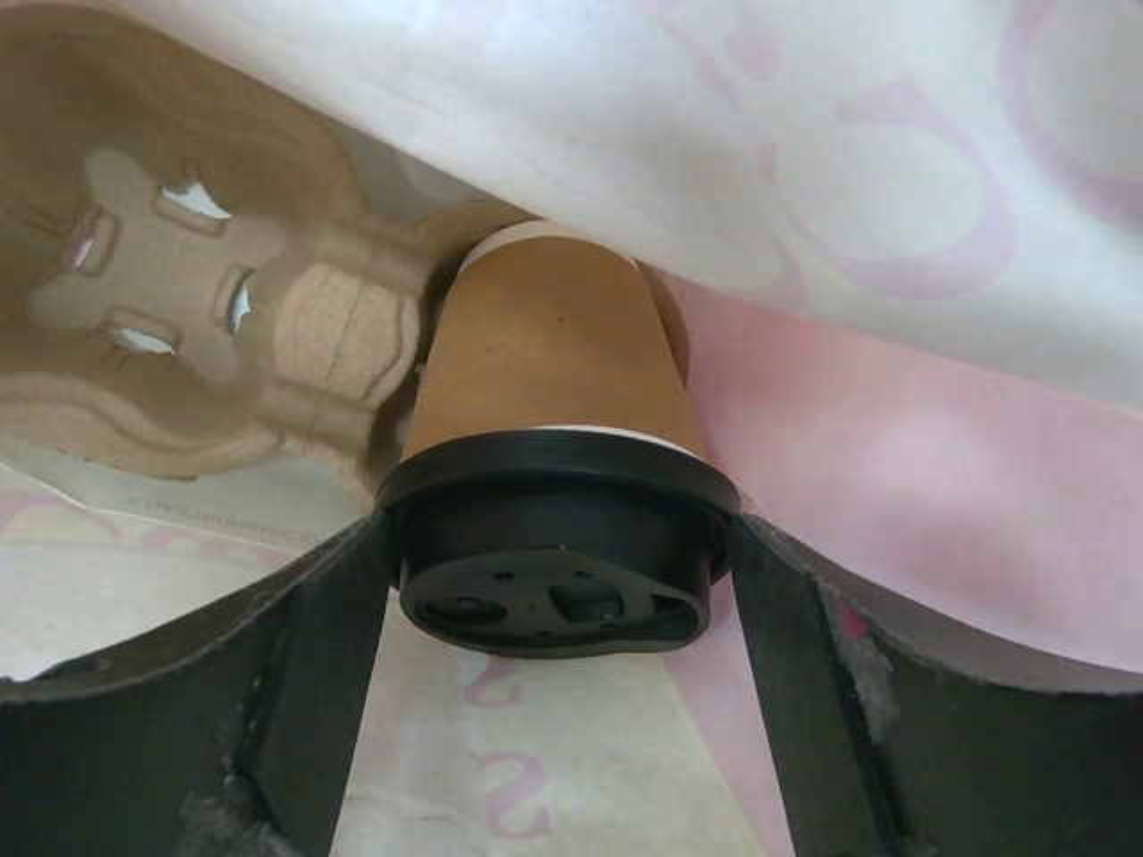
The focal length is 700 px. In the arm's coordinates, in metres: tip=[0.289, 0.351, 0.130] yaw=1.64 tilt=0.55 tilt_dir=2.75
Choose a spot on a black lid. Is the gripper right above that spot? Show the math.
Black lid: at (554, 543)
Going straight down, the gripper lands at: (559, 527)
Offset right in the image: about -0.006 m
Offset up in the image: about 0.007 m (measured in the arm's xy plane; from this camera angle, the point appears below the landing spot)
Image right, in the arm's axes = (cos(yaw), sin(yaw)) = (cos(1.64), sin(1.64)) = (-0.069, 0.998)
Image up, in the arm's axes = (-sin(yaw), cos(yaw)) = (-0.998, -0.069)
Move = offset right * image right + offset up * image up = -0.006 * (-0.069, 0.998) + 0.007 * (-0.998, -0.069) = (-0.007, -0.006) m
New position = tip + move = (0.289, 0.351) + (-0.007, -0.006) = (0.282, 0.345) m
Length of the move = sqrt((-0.007)^2 + (-0.006)^2) = 0.009 m
Lined up (within 0.02 m)? 0.009 < 0.02, so yes
